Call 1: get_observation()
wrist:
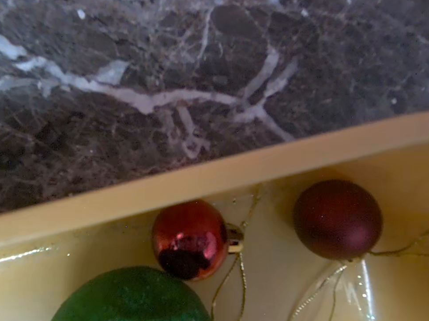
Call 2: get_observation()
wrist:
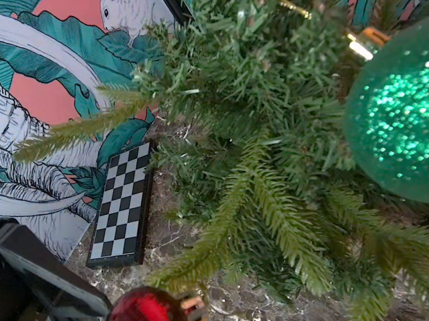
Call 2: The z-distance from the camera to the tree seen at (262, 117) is 0.230 m.
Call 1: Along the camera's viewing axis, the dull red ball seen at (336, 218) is 0.115 m out.
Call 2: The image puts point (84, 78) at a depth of 0.662 m.
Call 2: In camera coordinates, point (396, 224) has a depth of 0.250 m.
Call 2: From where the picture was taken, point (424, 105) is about 0.102 m away.
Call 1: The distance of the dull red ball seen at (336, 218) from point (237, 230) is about 0.034 m.
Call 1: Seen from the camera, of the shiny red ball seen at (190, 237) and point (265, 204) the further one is point (265, 204).
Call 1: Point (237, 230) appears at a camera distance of 0.124 m.
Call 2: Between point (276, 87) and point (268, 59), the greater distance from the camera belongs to point (276, 87).
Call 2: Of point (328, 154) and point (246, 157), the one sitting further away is point (246, 157).
